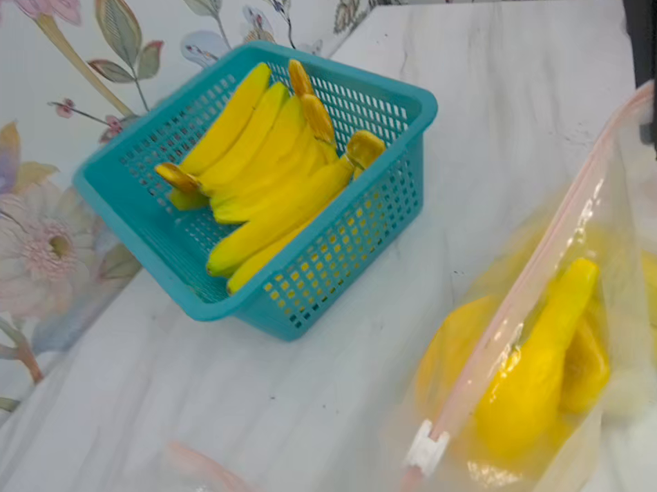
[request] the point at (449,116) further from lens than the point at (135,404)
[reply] Yes
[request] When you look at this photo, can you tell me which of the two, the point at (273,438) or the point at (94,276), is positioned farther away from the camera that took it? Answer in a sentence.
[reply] Comparing the point at (273,438) with the point at (94,276), the object at greater depth is the point at (94,276).
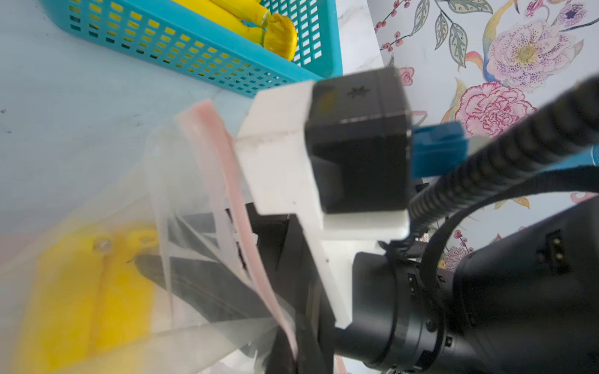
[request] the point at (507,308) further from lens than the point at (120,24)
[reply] No
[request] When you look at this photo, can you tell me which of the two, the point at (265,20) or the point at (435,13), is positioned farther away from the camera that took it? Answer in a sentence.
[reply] Comparing the point at (265,20) with the point at (435,13), the object at greater depth is the point at (435,13).
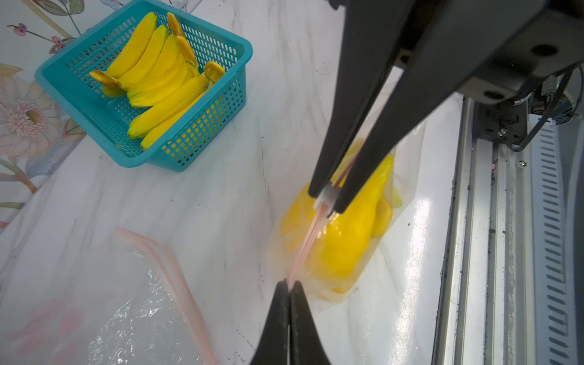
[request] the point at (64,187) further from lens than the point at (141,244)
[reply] Yes
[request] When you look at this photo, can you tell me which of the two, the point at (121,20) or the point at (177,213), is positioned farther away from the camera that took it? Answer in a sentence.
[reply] Comparing the point at (121,20) with the point at (177,213), the object at greater depth is the point at (121,20).
